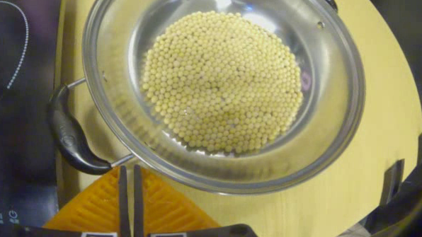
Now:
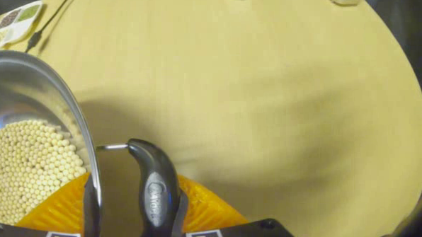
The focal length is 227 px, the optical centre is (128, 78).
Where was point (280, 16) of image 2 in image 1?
out of view
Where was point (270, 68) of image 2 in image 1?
out of view
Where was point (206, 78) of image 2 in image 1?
out of view
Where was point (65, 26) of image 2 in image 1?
out of view
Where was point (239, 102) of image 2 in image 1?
hidden
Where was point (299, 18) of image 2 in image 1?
out of view
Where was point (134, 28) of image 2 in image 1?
out of view
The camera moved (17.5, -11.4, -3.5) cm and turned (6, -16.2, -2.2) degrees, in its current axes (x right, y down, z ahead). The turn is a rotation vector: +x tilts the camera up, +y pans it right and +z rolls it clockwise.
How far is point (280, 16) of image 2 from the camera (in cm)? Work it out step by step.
In image 1: out of view, so can't triangulate
Depth by eye ≈ 29.0 cm
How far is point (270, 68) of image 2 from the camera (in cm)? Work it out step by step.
In image 1: out of view, so can't triangulate
Depth by eye ≈ 25.2 cm
